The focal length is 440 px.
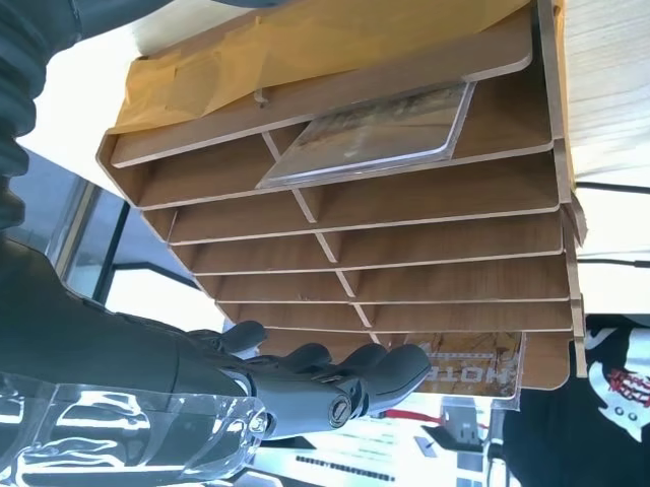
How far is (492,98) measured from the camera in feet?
0.550

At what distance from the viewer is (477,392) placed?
0.201m

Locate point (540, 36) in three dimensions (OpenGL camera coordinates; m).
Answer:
(0.065, 0.063, -0.133)

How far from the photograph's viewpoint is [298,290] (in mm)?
273

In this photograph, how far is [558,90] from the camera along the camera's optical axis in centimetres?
13.6

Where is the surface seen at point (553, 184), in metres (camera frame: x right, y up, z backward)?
(0.087, 0.023, -0.168)

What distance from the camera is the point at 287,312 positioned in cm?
30.0

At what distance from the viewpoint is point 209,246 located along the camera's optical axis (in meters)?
0.291

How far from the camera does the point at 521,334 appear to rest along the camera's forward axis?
0.712 feet

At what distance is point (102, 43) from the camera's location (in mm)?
266

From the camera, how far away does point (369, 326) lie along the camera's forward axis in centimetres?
26.2
